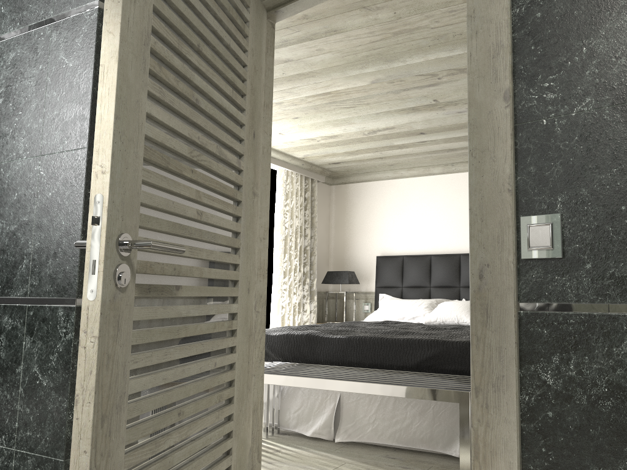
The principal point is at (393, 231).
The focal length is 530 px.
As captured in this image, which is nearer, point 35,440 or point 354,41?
point 35,440

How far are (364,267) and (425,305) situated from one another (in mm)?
1395

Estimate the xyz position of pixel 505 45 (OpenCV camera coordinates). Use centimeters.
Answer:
(36, -59, 170)

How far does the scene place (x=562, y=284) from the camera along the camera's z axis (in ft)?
5.03

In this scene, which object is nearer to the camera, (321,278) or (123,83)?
(123,83)

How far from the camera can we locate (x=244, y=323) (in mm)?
2243

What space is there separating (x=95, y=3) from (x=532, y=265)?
6.17ft

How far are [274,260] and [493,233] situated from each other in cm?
520

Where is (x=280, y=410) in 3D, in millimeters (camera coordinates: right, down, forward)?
(-906, 1428, 4258)

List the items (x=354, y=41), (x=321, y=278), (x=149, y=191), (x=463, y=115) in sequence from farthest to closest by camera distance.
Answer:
(x=321, y=278), (x=463, y=115), (x=354, y=41), (x=149, y=191)

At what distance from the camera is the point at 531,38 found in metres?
1.67

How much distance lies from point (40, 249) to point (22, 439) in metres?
0.69

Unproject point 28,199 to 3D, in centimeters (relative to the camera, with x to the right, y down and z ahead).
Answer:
(-143, -12, 209)

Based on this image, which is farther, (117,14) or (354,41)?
(354,41)

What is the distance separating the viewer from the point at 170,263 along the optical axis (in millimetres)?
1697

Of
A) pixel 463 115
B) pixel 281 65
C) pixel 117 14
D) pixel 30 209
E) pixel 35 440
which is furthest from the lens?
pixel 463 115

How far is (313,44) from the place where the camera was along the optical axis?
3642 mm

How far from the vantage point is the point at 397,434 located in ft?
12.4

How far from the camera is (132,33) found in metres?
1.47

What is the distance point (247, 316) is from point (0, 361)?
0.92 m

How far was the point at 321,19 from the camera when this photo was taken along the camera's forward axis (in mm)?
3310

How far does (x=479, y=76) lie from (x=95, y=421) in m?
1.47

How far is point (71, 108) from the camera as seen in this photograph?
203 cm
